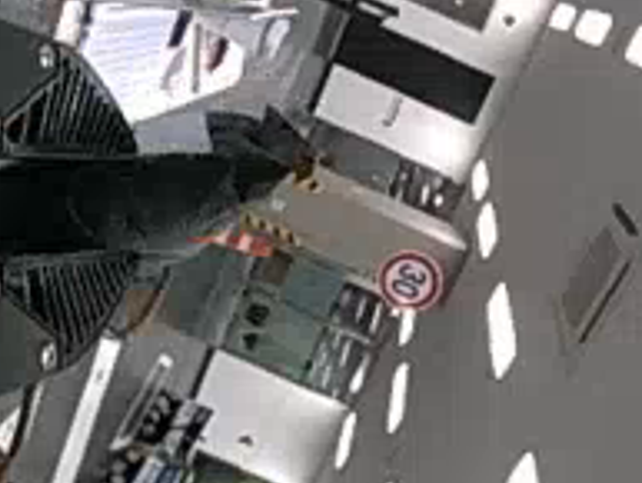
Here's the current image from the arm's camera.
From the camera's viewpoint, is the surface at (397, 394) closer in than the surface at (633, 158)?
No
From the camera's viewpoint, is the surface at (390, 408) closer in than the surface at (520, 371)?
No
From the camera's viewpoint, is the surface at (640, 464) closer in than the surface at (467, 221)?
Yes
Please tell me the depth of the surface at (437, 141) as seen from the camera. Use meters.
Approximately 9.53 meters
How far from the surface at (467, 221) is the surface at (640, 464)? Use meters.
Approximately 5.77 meters
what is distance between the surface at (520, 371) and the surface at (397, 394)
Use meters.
Approximately 3.62 meters
